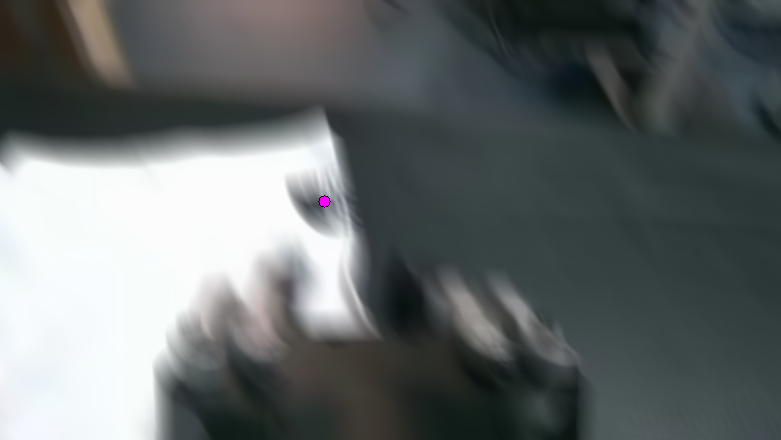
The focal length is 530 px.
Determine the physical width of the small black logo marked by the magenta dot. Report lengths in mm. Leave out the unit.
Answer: 26
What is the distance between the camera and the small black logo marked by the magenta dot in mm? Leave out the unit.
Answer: 258
